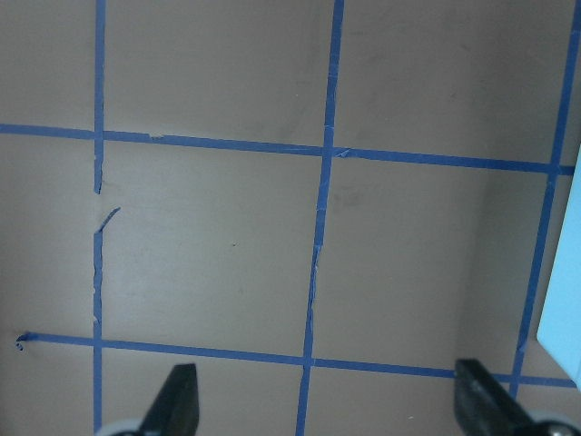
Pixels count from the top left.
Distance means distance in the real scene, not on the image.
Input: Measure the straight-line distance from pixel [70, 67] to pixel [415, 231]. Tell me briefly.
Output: I get 40.6 centimetres.
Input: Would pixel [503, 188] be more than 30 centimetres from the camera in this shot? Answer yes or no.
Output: Yes.
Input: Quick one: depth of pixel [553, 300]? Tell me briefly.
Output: Roughly 45.0 centimetres from the viewpoint.
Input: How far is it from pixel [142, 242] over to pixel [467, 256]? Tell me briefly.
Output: Just about 35.8 centimetres.
